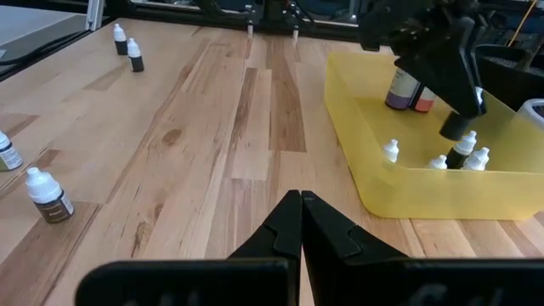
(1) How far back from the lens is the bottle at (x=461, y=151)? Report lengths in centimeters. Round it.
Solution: Somewhere near 27 centimeters.
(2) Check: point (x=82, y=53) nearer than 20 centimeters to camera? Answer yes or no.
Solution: No
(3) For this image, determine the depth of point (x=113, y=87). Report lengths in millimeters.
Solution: Close to 395 millimeters.
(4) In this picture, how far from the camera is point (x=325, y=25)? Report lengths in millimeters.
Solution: Its depth is about 695 millimeters.
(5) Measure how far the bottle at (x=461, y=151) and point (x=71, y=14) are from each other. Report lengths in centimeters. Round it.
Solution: Estimated: 84 centimeters.
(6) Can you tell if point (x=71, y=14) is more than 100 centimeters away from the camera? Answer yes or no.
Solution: No
